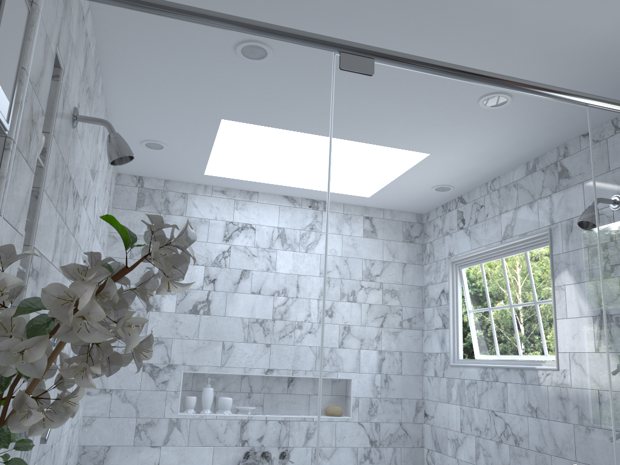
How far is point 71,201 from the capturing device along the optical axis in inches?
194

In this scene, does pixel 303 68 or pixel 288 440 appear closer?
pixel 288 440

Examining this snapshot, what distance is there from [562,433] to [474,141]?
3.03 m

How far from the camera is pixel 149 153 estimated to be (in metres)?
6.19

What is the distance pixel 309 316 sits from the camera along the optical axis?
5.73 metres

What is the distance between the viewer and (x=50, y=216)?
459 cm

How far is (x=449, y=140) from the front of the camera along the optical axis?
5.80 meters

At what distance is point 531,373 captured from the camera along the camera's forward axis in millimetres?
4558

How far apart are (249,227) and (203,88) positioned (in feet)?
5.39

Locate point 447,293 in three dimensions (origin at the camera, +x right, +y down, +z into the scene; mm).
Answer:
(1463, 656, 5729)

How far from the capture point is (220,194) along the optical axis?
646 centimetres

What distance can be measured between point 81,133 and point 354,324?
336 centimetres

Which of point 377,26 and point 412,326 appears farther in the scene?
point 412,326

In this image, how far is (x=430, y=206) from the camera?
6.45 m

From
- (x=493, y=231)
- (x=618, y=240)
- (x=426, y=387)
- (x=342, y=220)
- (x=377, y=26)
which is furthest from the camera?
(x=342, y=220)

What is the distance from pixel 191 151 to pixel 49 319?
5628 millimetres

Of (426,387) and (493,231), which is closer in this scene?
(426,387)

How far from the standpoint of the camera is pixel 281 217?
638 centimetres

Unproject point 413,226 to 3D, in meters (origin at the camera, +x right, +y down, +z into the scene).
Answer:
(1.25, -0.08, 6.48)

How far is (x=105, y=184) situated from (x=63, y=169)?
0.98 meters

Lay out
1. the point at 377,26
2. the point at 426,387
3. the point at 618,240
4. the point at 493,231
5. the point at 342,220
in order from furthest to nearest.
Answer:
the point at 342,220 → the point at 493,231 → the point at 426,387 → the point at 618,240 → the point at 377,26

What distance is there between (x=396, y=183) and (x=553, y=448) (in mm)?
3183

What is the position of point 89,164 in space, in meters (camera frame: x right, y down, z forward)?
(-2.20, -0.67, 5.35)
